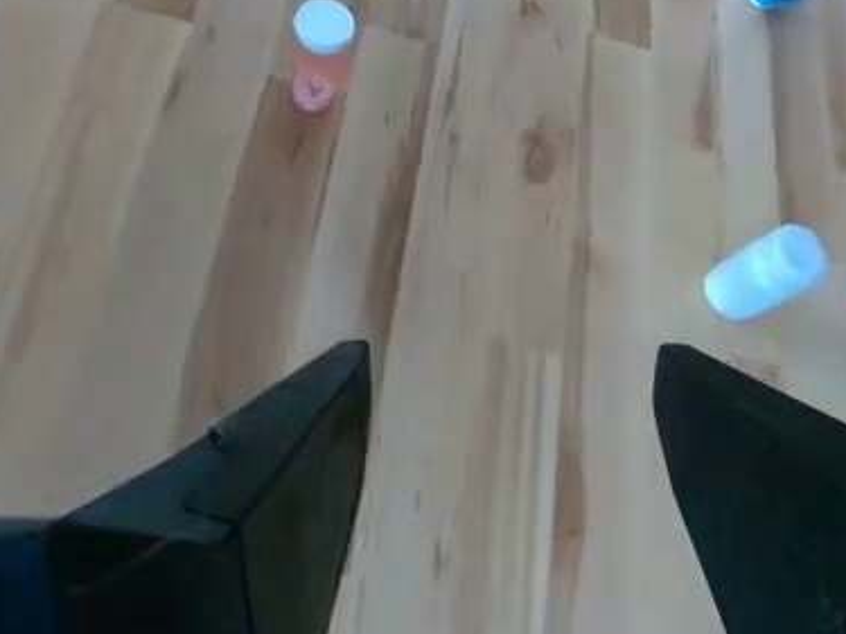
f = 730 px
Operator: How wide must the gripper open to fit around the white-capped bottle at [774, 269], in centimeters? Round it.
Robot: around 3 centimeters
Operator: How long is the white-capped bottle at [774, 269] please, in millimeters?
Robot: around 66 millimeters
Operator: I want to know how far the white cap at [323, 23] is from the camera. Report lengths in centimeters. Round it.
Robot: around 33 centimeters
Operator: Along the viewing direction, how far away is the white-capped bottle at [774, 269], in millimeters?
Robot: around 355 millimeters
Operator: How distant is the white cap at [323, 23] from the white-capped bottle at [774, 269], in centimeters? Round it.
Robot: around 24 centimeters
